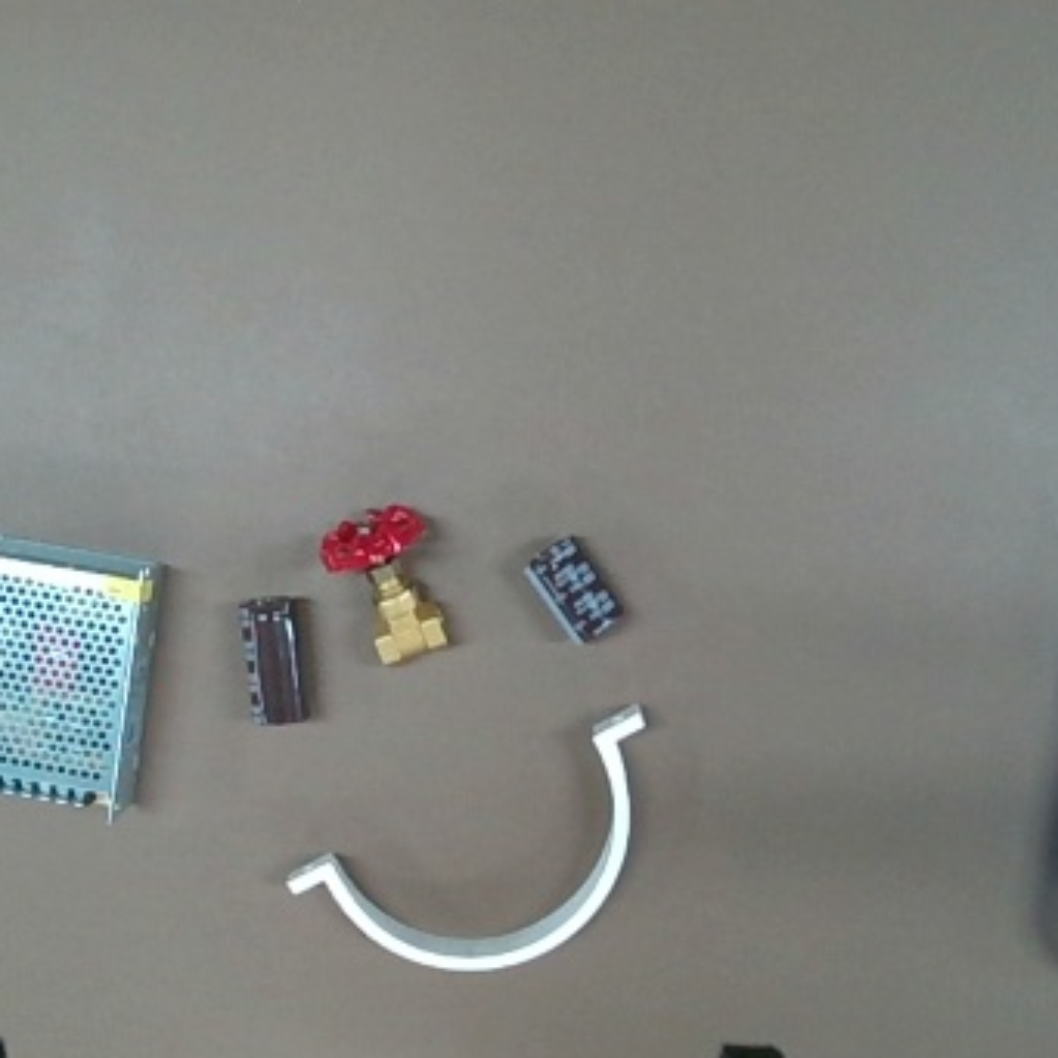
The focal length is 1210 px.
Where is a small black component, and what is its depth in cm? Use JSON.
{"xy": [274, 656], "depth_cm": 59.9}
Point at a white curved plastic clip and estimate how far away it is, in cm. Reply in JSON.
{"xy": [460, 954], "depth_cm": 62.3}
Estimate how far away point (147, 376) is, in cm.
60.4
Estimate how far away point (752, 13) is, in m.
0.56
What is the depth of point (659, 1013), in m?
0.64
